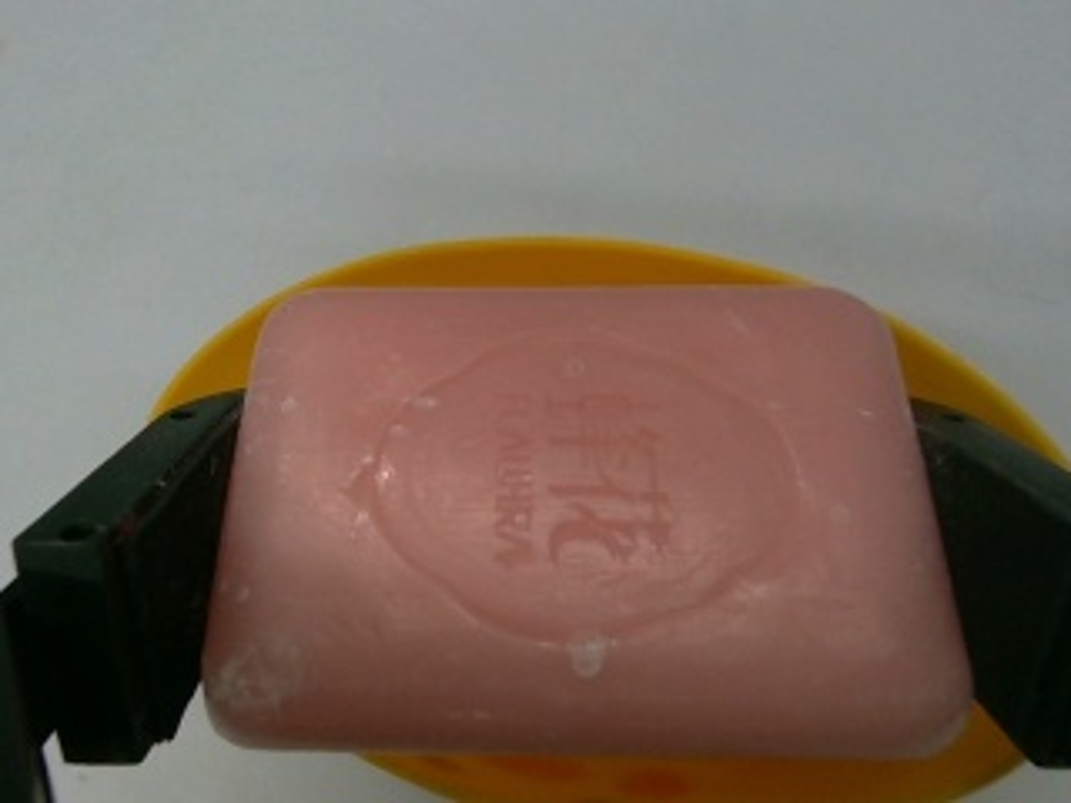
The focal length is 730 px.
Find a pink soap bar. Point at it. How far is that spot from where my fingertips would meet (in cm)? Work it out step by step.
Where the fingertips would meet: pixel (551, 443), depth ~ 11.2 cm
Pink soap bar: pixel (580, 547), depth ~ 7.1 cm
Ahead = object depth - fingertip depth = 7.1 - 11.2 = -4.1 cm
Right of the fingertips ~ 0.0 cm
Down from the fingertips ~ 0.8 cm
Straight-line distance = sqrt(ahead**2 + right**2 + down**2) = sqrt((-4.1)**2 + 0.0**2 + 0.8**2) = 4.2 cm
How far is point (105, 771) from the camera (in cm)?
15.3
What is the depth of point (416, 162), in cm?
18.7
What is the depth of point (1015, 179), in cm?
15.5
